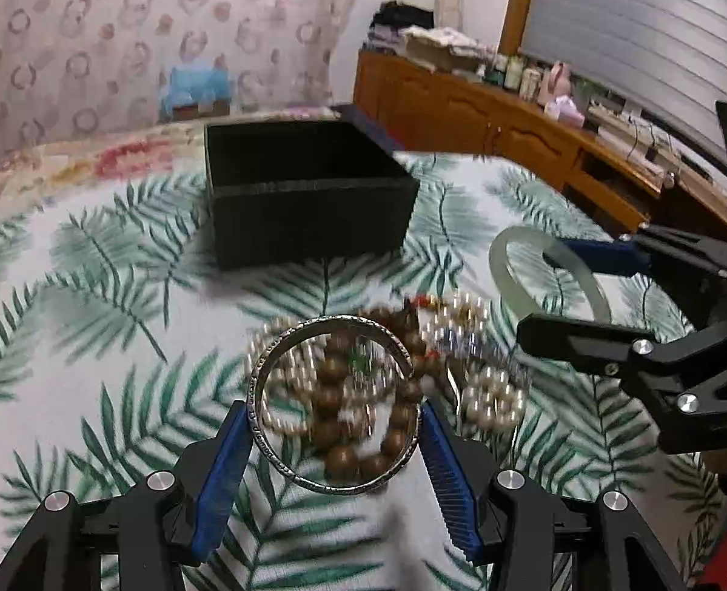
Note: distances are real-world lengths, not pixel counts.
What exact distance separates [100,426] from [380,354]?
142 mm

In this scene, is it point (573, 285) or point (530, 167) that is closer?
point (573, 285)

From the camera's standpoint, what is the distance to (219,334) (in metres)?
0.185

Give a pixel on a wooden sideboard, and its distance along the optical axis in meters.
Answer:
[518, 132], 1.309 meters

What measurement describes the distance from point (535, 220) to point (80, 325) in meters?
0.403

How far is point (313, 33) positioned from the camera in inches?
68.70

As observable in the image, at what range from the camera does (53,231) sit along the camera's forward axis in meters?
0.221

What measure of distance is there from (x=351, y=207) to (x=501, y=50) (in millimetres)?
2048

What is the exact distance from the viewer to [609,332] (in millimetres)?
109

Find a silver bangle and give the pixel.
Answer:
(277,463)

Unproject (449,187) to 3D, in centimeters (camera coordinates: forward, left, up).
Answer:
(36.4, -8.9, 11.0)

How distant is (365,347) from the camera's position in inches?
7.09

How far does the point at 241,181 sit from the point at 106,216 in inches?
4.70

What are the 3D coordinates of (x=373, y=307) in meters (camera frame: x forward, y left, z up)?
(0.216, -0.006, -0.007)

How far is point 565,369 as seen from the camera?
21.2 centimetres

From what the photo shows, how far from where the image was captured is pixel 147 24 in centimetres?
127.6

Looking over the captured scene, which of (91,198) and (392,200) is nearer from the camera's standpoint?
(392,200)

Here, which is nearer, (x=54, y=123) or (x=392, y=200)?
(x=392, y=200)

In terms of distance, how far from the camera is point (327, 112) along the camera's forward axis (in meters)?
1.398
